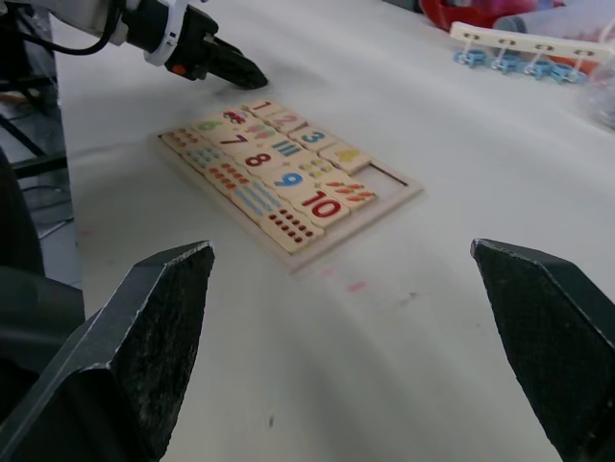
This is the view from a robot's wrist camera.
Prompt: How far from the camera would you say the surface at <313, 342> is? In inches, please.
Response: 7 in

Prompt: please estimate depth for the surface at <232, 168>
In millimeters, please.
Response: 286 mm

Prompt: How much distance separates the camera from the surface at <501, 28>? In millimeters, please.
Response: 465 mm

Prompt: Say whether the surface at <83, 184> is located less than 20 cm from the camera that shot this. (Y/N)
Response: N

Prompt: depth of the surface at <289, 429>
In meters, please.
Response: 0.15 m

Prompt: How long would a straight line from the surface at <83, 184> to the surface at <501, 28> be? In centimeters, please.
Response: 50 cm

